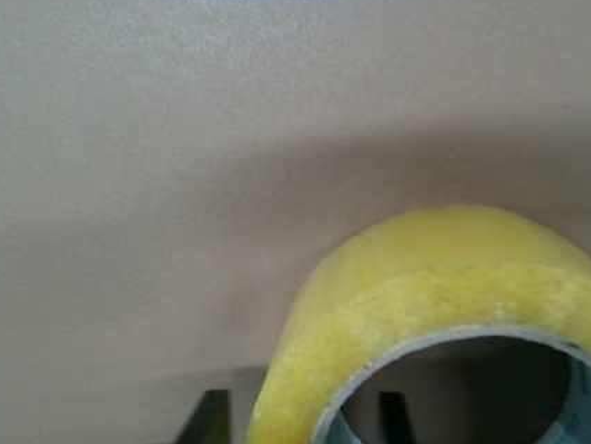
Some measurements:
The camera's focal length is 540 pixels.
The surface at (448, 139) has a depth from the camera of 0.148m.
The distance between the lens and the tape seen at (484, 371) is 0.164m.
Judging by eye, the surface at (71, 67) is 0.160m from the camera.
Relative to the camera, the surface at (519, 343) sits at a depth of 0.160m.
Seen from the camera, the surface at (554, 255) lies at a depth of 0.113m.
The range from the camera to the surface at (423, 168) is 0.151m.
